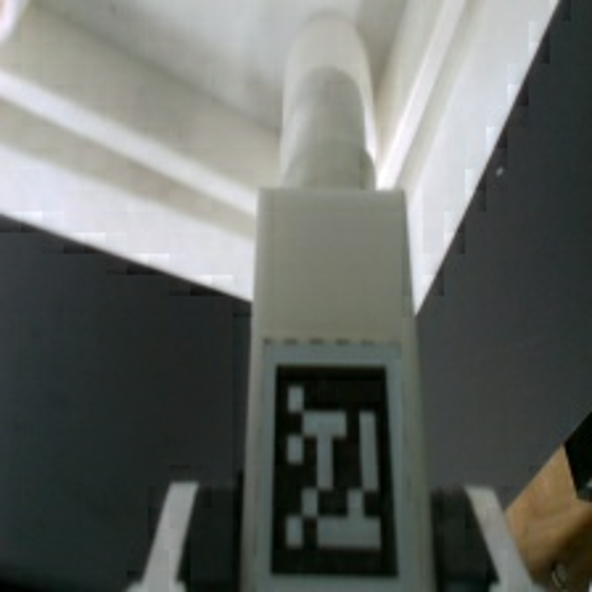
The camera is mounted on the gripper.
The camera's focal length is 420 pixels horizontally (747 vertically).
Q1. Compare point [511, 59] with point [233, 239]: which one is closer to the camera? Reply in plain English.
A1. Between point [233, 239] and point [511, 59], the nearer to the camera turns out to be point [511, 59].

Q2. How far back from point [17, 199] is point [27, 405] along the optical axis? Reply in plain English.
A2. The additional distance from the camera to point [27, 405], beyond point [17, 199], is 106 millimetres.

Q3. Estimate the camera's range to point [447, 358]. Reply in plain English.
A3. The distance from the camera to point [447, 358] is 240 millimetres.

